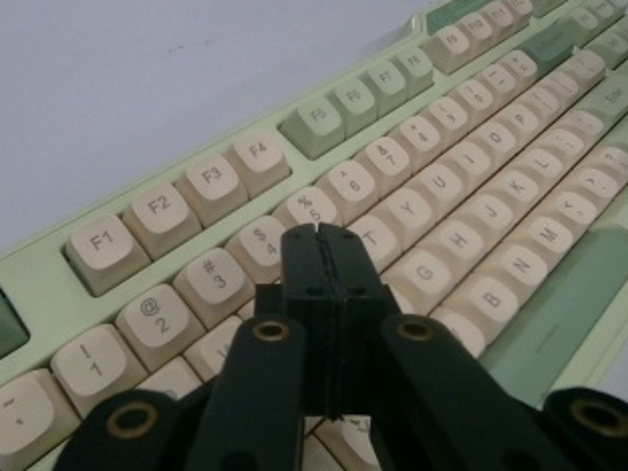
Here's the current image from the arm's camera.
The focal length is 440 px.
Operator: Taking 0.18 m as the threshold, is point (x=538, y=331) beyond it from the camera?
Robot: Nope
